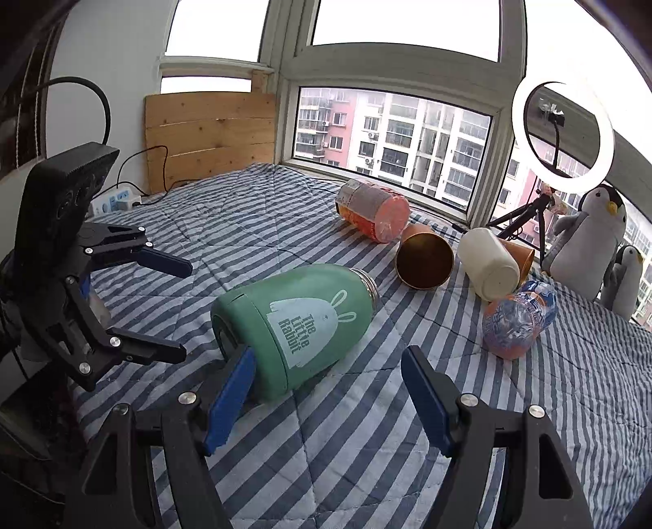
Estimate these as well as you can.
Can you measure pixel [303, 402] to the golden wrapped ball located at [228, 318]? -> No golden wrapped ball in this image.
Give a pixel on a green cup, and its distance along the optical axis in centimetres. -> [302, 326], 14.3 cm
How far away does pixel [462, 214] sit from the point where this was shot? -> 59.9 cm.
